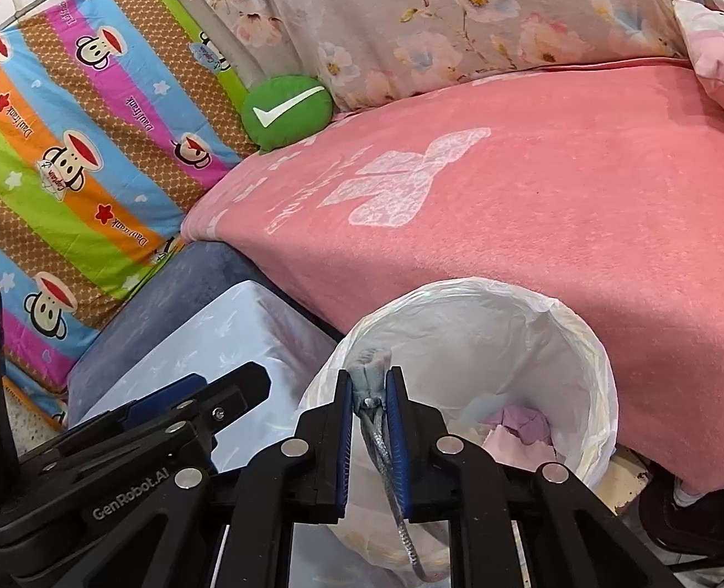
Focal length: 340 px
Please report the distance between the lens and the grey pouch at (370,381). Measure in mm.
115 millimeters
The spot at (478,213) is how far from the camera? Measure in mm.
344 millimeters
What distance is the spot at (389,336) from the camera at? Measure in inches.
13.8 inches
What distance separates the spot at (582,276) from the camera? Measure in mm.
228 millimeters
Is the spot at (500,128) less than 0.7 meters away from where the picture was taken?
Yes
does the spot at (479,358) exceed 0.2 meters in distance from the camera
Yes
